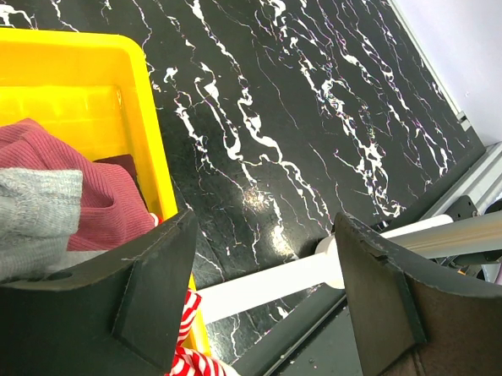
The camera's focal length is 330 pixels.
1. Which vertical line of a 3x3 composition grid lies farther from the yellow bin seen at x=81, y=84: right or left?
right
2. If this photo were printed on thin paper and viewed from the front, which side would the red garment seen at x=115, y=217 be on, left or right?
left
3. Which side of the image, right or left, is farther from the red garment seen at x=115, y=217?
right
